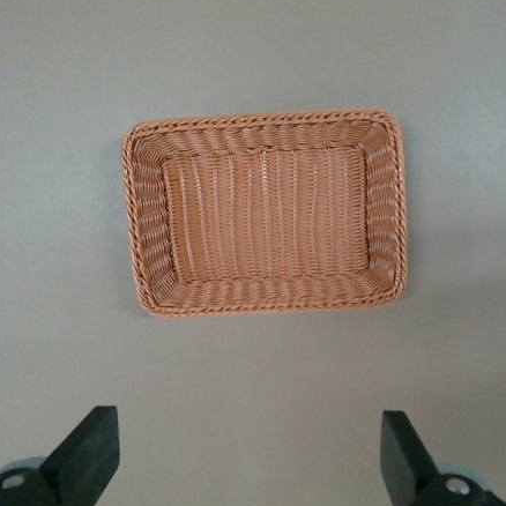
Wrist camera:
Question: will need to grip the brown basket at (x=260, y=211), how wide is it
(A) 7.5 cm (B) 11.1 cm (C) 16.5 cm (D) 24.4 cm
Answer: (D) 24.4 cm

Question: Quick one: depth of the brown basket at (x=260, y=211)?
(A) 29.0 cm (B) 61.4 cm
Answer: (B) 61.4 cm

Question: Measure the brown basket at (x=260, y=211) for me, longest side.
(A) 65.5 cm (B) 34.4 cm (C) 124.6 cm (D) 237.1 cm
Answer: (B) 34.4 cm

